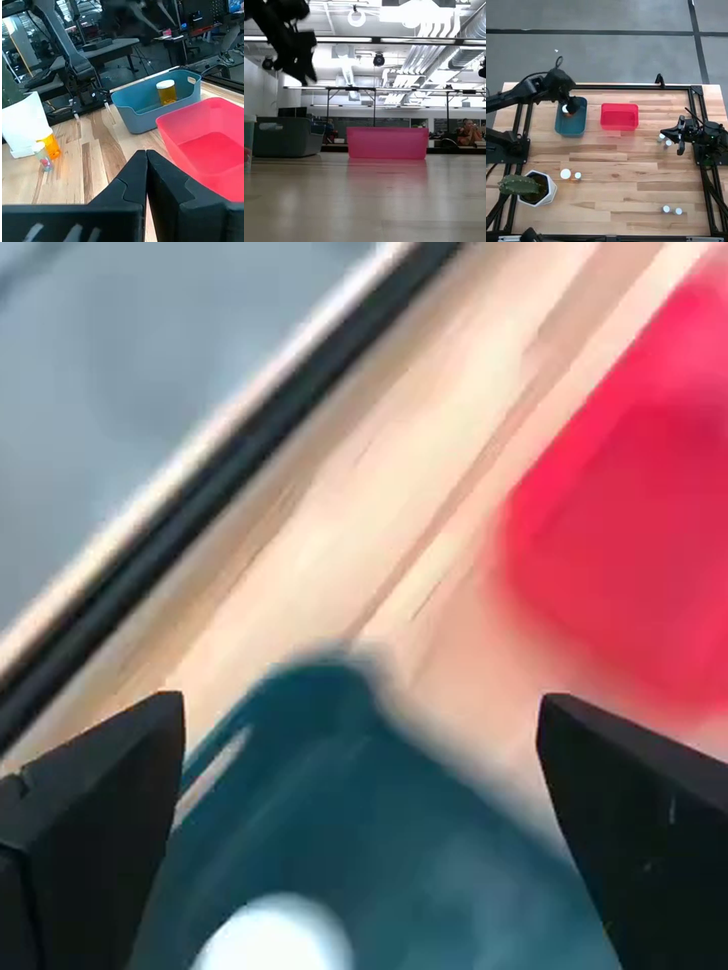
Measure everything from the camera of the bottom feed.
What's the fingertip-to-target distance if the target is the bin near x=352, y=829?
Approx. 19.3 centimetres.
